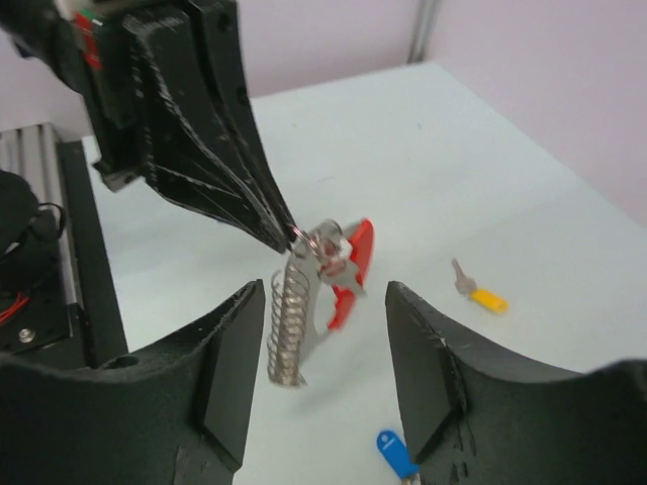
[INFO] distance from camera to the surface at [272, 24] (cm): 68.1
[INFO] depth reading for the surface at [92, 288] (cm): 46.5
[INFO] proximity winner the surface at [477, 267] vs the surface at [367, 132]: surface at [477, 267]
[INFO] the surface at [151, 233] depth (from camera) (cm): 51.2
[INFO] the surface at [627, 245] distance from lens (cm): 54.4
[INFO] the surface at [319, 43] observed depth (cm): 74.8
